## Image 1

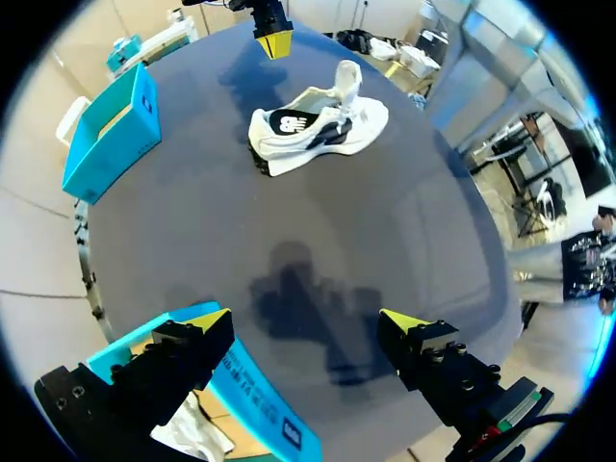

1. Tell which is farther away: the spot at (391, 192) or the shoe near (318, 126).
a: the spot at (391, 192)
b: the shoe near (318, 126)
a
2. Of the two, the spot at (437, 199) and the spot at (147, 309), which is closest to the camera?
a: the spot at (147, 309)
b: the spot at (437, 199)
a
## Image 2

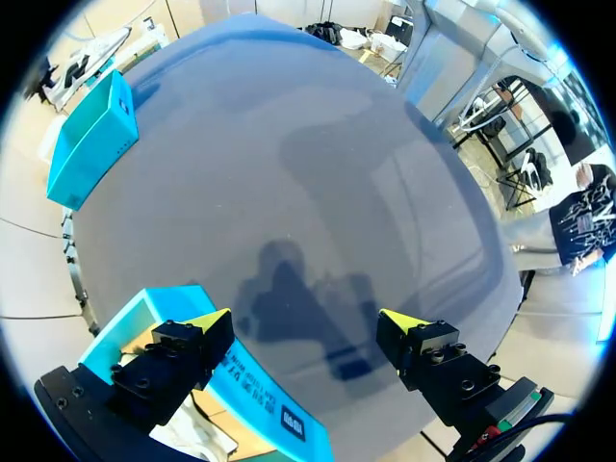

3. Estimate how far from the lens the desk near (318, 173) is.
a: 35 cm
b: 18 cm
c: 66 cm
a
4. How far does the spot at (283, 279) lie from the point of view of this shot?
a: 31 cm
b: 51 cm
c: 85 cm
a
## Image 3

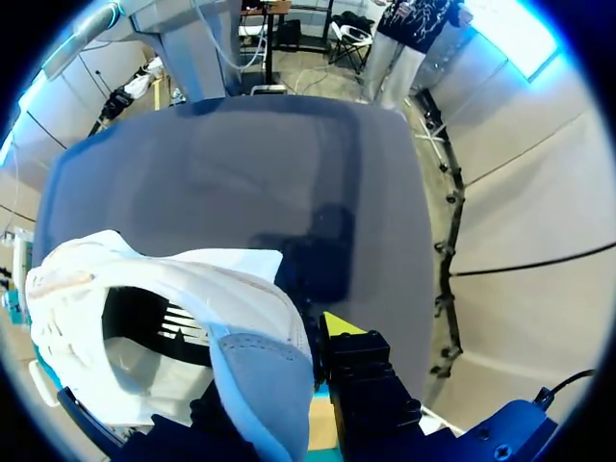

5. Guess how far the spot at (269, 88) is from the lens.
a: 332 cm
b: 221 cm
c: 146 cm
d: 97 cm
d
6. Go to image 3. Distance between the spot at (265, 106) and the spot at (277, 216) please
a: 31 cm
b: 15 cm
a
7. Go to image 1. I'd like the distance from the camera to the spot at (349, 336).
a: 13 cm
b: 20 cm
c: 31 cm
c
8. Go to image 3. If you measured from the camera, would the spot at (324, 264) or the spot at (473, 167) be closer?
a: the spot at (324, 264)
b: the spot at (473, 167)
a
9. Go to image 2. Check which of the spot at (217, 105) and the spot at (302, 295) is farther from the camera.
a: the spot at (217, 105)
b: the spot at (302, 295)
a
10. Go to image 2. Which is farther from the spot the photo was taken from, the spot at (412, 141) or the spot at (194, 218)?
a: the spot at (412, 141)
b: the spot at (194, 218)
a
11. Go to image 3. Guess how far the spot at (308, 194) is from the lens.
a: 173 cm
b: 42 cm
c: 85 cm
b
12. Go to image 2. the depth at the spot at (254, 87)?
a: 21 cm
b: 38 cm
b
